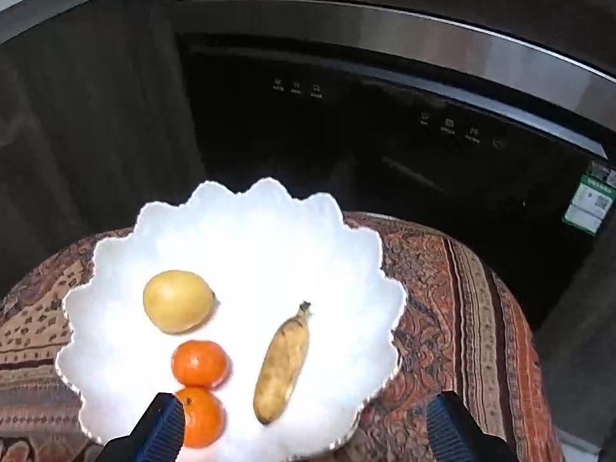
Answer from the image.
Q1. Which side of the frame, left or right, would you cut away to lose the yellow round fruit near x=177, y=301 while keeping the built-in dishwasher near x=403, y=115?
A1. Left

Q2. If pixels are streamed from the bottom row upward, does the small banana near x=281, y=364 arrive before the built-in dishwasher near x=403, y=115?
A2. Yes

Q3. Pushing it away from the image centre, which direction does the yellow round fruit near x=177, y=301 go: right or left?
A3. Left

Q4. Pushing the built-in dishwasher near x=403, y=115 over toward the small banana near x=281, y=364: left or right, camera view?
A4. Left

Q5. With scissors working up from the picture's bottom, which of the built-in dishwasher near x=403, y=115 or the yellow round fruit near x=177, y=301 do they reach first?
A5. The yellow round fruit

